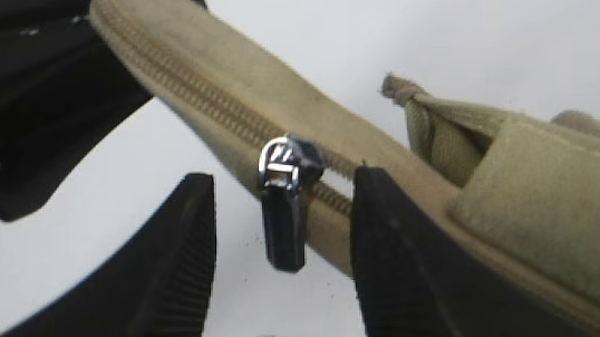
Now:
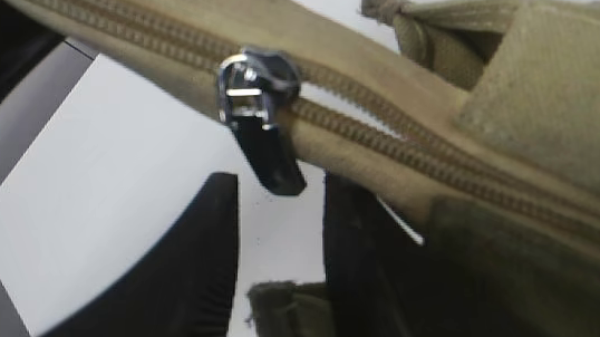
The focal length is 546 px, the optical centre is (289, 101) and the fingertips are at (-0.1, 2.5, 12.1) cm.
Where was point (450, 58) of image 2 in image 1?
[447, 142]
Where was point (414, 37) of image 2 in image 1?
[420, 121]
